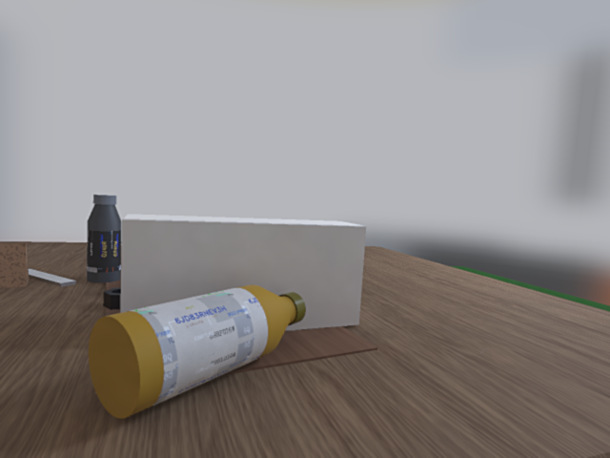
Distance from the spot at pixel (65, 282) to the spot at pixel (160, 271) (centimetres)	26.8cm
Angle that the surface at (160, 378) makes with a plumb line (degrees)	4°
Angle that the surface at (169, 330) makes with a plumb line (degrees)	46°
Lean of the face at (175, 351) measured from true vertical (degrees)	20°
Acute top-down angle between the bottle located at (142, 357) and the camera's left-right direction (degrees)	54°
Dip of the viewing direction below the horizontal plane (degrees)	5°
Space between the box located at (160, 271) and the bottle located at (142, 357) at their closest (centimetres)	0.5cm
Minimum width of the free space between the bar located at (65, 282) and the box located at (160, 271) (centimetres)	19.0cm
